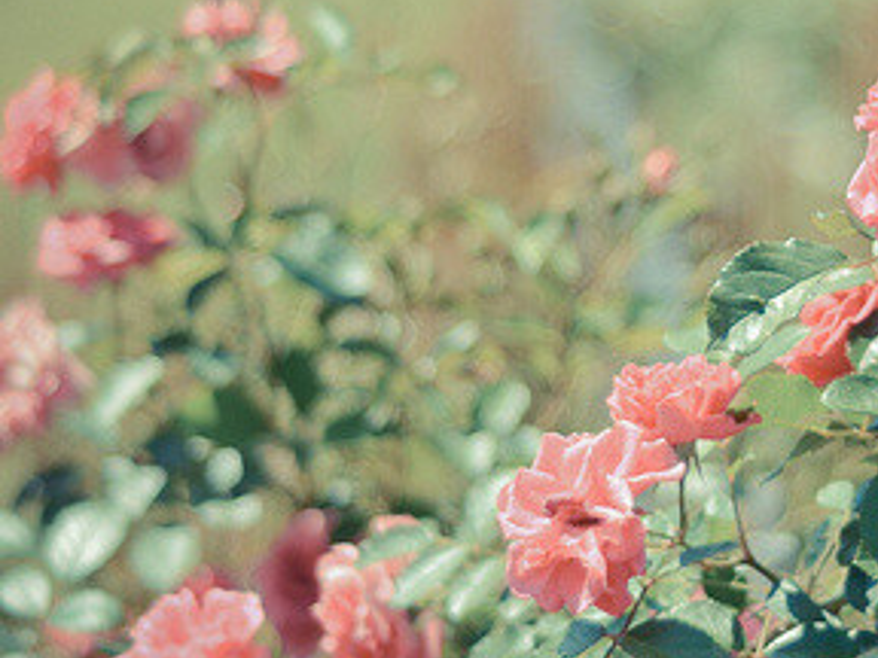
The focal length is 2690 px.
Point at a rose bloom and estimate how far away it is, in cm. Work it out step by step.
Location: (580, 519)
Opposite edges: (541, 604), (629, 424)
Span in the image = sqrt((629 - 541)^2 + (604 - 424)^2) = 200 px
Actual span ≈ 7.7 cm
Distance from the camera = focal length * actual span / span in the image = 2690 * 7.7 / 200 = 103.6 cm
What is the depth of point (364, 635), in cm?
127.4
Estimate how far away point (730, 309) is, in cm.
104.8
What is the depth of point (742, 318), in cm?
105.1
